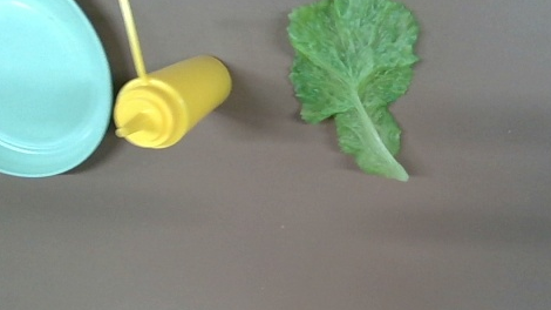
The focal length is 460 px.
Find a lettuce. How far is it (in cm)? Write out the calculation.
Location: (356, 72)
Edge pixels: (290, 76), (408, 86)
Size in pixels = sqrt((408 - 290)^2 + (86 - 76)^2) = 118 px
Actual size ≈ 10.8 cm
Depth = focal length * actual size / size in pixels = 460 * 10.8 / 118 = 42.1 cm
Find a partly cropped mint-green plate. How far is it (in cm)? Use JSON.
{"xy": [14, 58], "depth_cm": 41.8}
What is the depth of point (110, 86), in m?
0.40
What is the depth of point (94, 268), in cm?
52.1
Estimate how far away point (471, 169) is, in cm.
44.5
